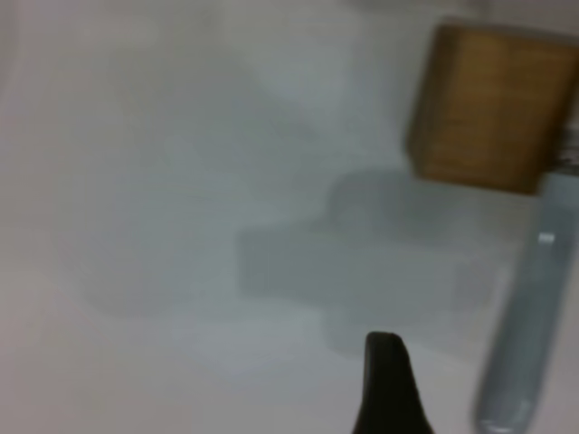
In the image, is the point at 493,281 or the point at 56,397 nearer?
the point at 493,281

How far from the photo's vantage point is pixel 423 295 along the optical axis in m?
0.171

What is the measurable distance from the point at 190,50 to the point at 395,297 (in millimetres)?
96

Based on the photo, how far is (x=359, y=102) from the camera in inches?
6.06

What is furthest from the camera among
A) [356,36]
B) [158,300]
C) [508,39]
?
[158,300]

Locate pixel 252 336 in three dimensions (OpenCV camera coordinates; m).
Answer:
(-0.011, 0.038, 0.180)

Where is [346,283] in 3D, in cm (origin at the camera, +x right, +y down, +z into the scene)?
(1.9, 1.9, 17.2)

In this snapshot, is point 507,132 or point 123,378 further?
point 123,378

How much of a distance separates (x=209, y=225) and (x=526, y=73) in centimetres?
9.6

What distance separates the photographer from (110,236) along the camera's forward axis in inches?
6.78

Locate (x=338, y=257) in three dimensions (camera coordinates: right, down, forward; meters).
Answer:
(0.016, 0.011, 0.169)

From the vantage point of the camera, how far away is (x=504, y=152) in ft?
0.409

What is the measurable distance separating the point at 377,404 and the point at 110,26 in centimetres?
12.1

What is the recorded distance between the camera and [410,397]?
0.315 ft

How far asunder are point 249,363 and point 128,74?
0.323ft

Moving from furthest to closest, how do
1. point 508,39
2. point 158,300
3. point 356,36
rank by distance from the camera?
point 158,300
point 356,36
point 508,39

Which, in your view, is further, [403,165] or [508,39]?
[403,165]

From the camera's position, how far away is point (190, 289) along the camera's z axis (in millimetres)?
176

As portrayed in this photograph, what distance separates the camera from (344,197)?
0.163 meters

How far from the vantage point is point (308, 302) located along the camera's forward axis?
6.89 inches

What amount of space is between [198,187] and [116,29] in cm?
4.9

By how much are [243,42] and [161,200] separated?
53mm

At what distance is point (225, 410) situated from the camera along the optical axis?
0.190 m
